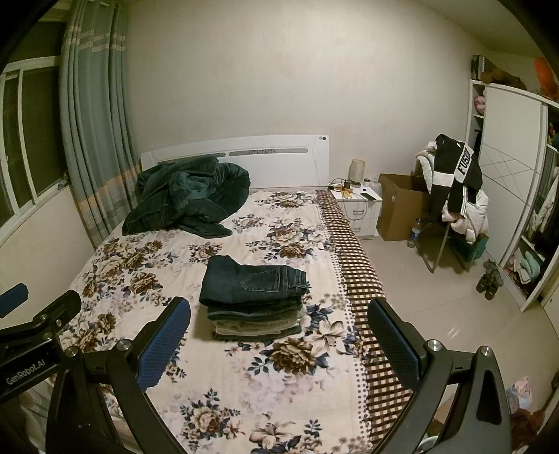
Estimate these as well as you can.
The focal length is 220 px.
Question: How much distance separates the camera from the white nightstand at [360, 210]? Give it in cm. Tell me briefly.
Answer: The camera is separated from the white nightstand at [360, 210] by 167.6 cm.

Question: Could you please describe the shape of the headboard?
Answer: The headboard is a long, low rectangle.

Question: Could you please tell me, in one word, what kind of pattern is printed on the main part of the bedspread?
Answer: Floral

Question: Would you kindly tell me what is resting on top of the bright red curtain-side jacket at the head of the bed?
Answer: The jacket is dark green, not red.

